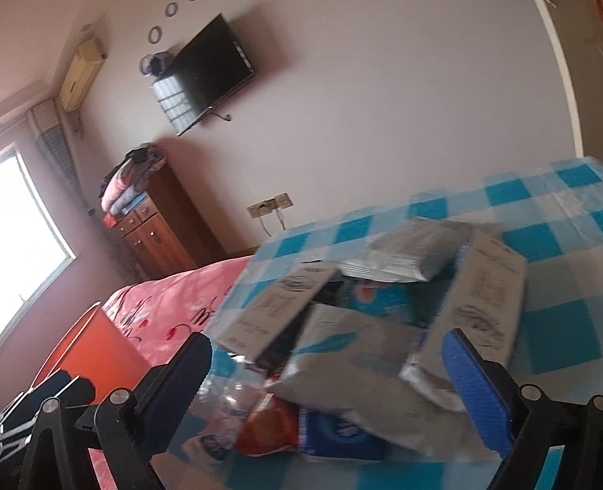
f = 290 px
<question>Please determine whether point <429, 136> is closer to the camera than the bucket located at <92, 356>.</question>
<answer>no</answer>
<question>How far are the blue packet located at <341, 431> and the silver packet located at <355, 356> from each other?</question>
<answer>5.3cm</answer>
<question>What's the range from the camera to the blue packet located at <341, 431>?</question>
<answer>15.7cm</answer>
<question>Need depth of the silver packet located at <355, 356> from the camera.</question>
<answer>17.9cm</answer>
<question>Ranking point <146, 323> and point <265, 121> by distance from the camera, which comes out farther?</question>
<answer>point <265, 121></answer>
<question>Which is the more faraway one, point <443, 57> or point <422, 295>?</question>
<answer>point <443, 57></answer>
